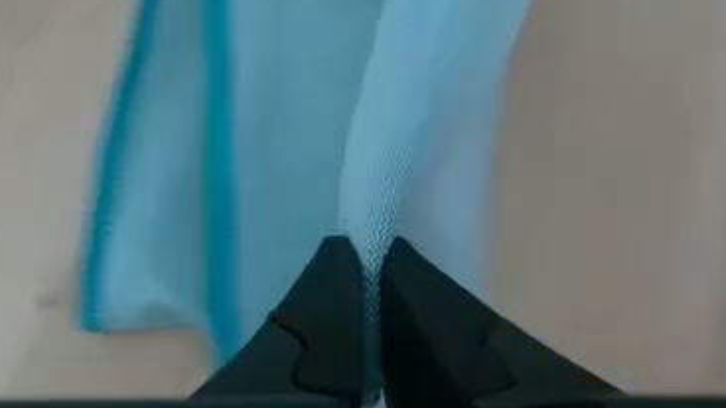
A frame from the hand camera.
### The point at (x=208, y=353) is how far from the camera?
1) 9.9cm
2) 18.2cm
2

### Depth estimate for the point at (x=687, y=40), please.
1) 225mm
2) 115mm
1

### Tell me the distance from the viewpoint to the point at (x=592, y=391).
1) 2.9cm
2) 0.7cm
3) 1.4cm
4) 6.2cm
4

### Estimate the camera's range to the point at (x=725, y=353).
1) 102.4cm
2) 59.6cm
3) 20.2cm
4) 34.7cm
3

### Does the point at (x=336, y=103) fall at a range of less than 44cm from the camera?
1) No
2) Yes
2

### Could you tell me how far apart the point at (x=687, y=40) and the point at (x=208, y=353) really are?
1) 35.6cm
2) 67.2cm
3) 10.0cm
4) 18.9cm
4

